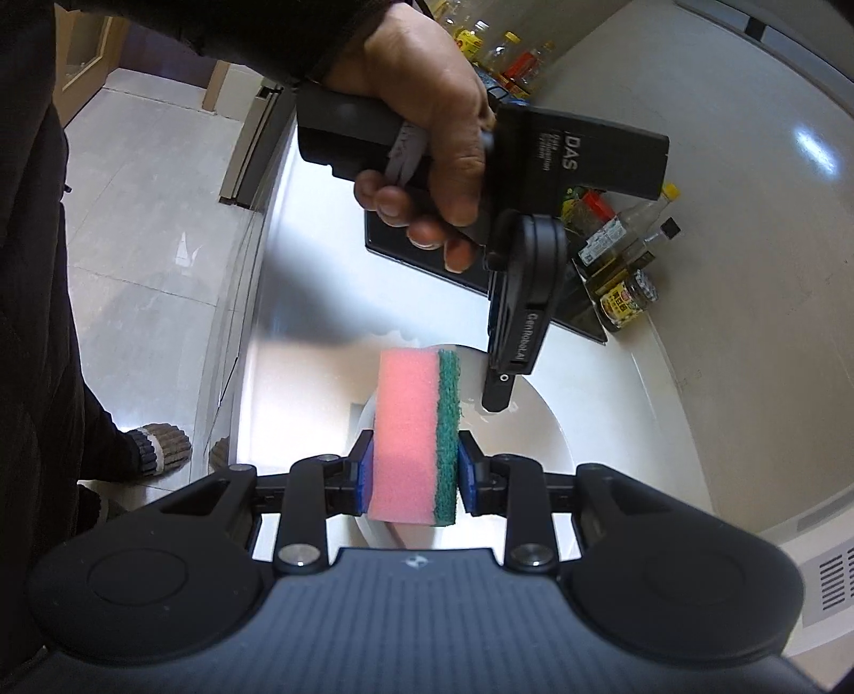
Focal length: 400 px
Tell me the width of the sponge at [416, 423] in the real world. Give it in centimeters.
Somewhere near 2.7 centimeters.

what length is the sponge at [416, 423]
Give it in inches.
Best guess, 2.3 inches.

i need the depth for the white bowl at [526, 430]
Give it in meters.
Its depth is about 0.279 meters.

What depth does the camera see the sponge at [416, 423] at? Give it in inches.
About 5.1 inches.

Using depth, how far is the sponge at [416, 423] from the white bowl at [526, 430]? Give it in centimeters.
The distance is about 17.5 centimeters.

